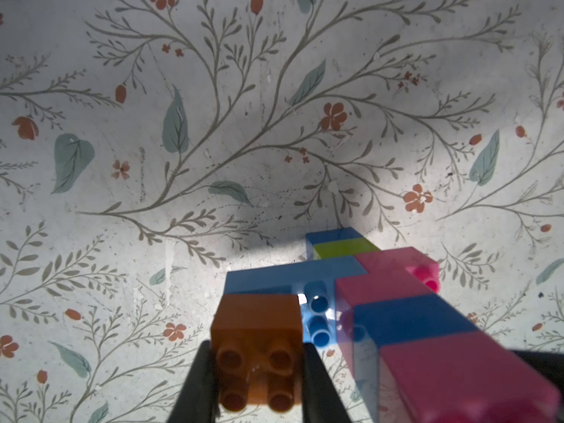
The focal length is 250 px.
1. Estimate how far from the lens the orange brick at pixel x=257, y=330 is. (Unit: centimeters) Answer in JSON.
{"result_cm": 8}
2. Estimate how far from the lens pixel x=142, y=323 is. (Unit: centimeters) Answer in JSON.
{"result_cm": 16}
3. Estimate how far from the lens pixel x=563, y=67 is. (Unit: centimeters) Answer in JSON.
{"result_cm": 16}
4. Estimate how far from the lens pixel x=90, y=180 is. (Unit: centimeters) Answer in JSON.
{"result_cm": 14}
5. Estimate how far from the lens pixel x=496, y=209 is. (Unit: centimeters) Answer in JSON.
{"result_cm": 18}
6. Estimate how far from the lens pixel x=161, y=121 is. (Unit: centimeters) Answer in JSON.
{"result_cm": 14}
